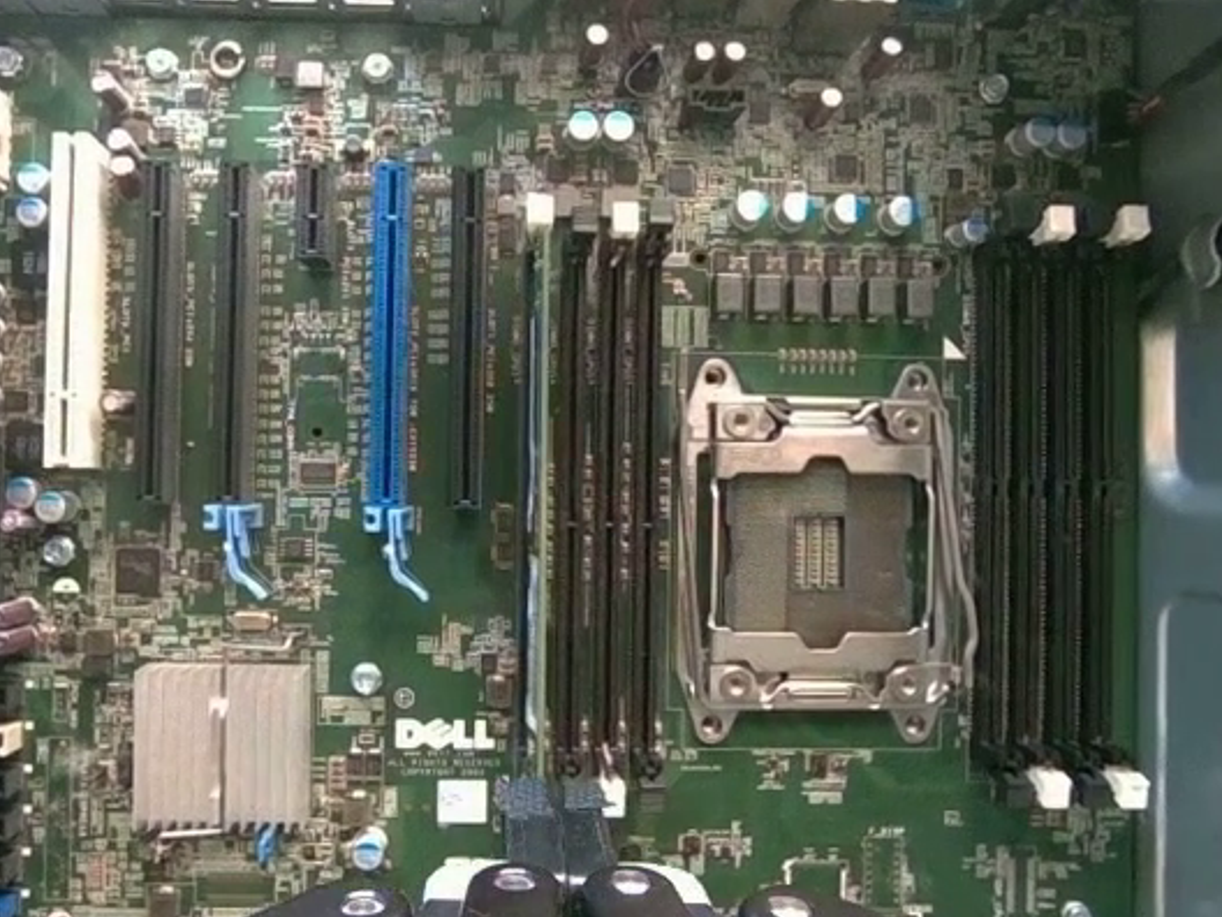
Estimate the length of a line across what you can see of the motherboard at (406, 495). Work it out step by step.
Real size ≈ 30.5 cm
Opposite edges: (4, 502), (1129, 485)
Apparent size = sqrt((1129 - 4)^2 + (502 - 485)^2) = 1125 px
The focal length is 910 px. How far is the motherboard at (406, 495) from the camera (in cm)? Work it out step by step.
Distance from the camera = focal length * real size / apparent size = 910 * 30.5 / 1125 = 24.7 cm
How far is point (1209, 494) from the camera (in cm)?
23.3
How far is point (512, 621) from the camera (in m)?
0.247
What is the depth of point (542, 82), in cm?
25.1
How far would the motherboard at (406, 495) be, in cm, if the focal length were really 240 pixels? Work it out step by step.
Distance from the camera = focal length * real size / apparent size = 240 * 30.5 / 1125 = 6.5 cm
